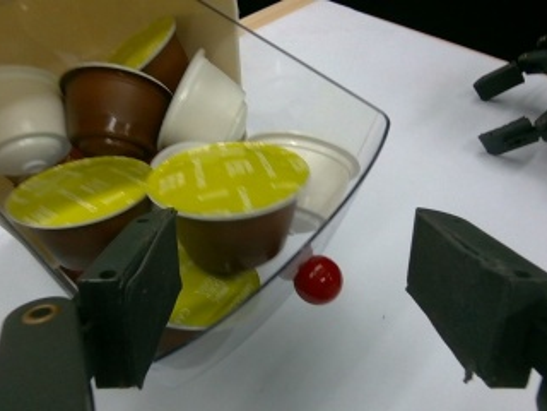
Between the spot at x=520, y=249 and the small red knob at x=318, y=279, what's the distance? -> Roughly 22.5 centimeters.
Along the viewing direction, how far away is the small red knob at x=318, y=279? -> Roughly 12.5 centimeters.
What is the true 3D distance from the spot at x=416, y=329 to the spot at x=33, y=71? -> Roughly 25.3 centimeters.
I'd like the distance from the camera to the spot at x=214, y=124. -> Roughly 16.4 centimeters.
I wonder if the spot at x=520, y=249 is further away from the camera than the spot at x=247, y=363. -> Yes.
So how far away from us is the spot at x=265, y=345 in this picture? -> Roughly 23.5 centimeters.
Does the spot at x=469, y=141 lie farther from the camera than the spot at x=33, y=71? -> Yes.
